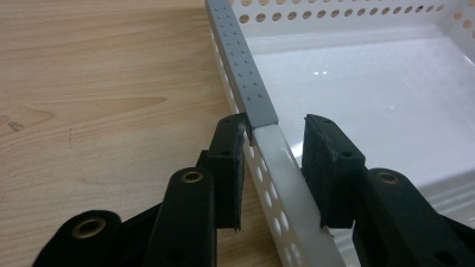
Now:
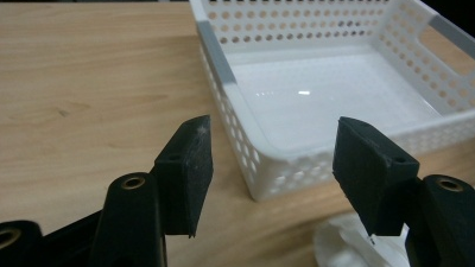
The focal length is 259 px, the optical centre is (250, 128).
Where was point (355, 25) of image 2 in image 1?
out of view
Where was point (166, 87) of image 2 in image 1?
[164, 85]
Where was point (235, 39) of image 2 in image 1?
[260, 17]
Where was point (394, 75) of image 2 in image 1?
[469, 70]
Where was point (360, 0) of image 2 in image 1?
out of view
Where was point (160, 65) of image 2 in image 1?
[157, 52]
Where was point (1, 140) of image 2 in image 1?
out of view
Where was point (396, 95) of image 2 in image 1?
[473, 100]
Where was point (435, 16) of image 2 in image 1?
out of view
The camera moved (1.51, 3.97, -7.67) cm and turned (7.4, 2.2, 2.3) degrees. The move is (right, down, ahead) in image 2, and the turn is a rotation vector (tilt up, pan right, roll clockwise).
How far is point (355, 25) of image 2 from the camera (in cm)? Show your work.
Match in image 1: out of view, so can't triangulate
Depth by eye ≈ 36.0 cm
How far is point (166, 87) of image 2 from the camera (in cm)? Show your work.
Match in image 1: (164, 85)
Lens distortion: small
Corrected for the turn = (164, 85) rotated by (-7.4, -2.2, -2.3) degrees = (153, 122)
Disparity in y = 122 − 87 = 35 px
Pixels from centre = 122 − 128 = -6 px
Depth = (focal length × move down − pixels from centre × move ahead) / disparity = (259 × 3.97 − (-6) × (-7.67)) / 35 = (1028.23 − 46.02) / 35 = 982.21 / 35 = 28.1 cm
